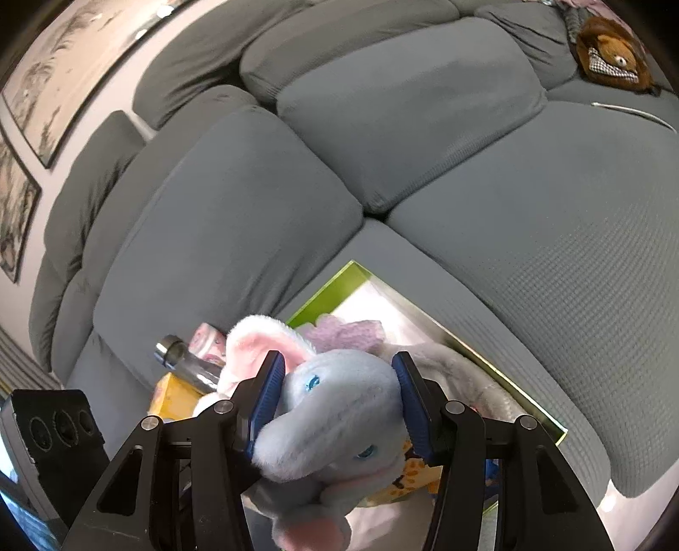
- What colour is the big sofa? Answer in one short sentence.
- The sofa is grey.
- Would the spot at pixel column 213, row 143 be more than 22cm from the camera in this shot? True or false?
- true
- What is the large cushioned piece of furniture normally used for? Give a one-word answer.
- Sitting
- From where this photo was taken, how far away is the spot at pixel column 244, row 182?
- Around 40.1cm.
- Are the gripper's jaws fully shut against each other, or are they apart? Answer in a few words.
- Apart, around a plush toy
